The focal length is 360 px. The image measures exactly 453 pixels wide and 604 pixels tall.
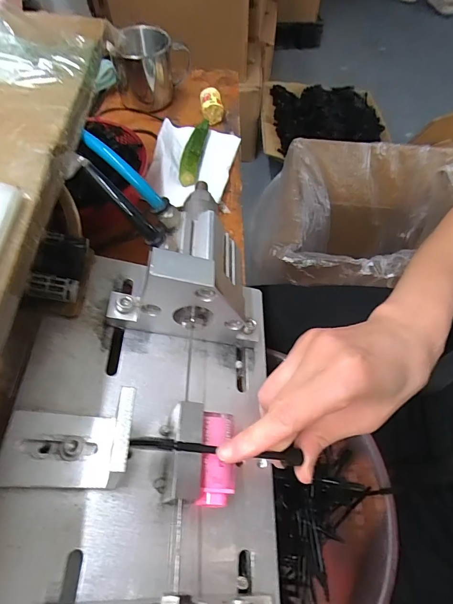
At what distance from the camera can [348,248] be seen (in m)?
1.049

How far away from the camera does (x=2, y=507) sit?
0.582 ft

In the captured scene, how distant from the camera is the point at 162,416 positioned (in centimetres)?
22.8

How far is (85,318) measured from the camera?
24.5 centimetres

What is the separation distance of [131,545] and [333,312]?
15.04 inches

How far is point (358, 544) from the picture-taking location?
1.379ft

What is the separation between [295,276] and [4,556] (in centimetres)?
61.1

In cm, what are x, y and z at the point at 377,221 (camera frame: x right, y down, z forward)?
(41.6, -22.1, 99.8)

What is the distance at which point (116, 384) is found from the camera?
8.99 inches

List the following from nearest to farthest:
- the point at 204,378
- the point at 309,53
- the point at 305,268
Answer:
the point at 204,378 → the point at 305,268 → the point at 309,53

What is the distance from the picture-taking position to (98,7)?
143.3 centimetres

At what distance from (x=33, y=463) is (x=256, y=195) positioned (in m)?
1.354

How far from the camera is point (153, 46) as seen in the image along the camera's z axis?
0.432 metres

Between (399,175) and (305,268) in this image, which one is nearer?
(305,268)

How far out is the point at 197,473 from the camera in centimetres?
19.2

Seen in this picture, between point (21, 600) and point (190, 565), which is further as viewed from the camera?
point (190, 565)

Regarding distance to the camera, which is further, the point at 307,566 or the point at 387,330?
the point at 307,566

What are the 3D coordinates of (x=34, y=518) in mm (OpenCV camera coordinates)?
(-95, 107, 180)

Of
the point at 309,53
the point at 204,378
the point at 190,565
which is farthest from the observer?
the point at 309,53

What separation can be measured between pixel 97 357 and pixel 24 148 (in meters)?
0.126

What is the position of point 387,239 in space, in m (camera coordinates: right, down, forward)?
(0.461, -0.178, 1.037)

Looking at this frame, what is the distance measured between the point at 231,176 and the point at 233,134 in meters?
0.067

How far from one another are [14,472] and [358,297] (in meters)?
0.440
